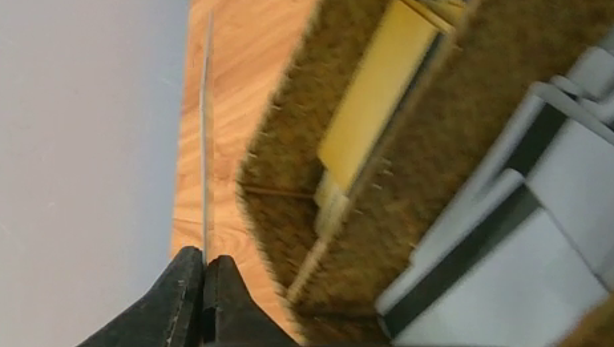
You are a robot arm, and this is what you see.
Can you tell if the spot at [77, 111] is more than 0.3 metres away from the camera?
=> yes
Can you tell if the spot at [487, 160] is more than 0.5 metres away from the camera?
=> no
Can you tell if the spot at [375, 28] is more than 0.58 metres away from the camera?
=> no
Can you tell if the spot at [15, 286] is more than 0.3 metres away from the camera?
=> yes
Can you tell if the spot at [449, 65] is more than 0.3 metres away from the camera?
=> no
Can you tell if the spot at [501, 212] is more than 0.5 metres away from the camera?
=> no
